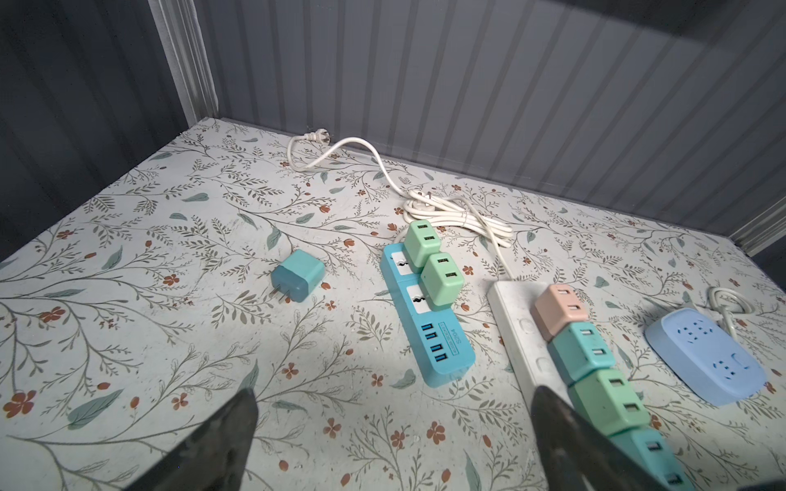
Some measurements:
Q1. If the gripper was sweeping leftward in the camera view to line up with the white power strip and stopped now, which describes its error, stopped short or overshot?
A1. overshot

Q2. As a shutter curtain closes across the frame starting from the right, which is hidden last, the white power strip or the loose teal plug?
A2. the loose teal plug

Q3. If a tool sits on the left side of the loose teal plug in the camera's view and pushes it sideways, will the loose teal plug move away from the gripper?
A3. no

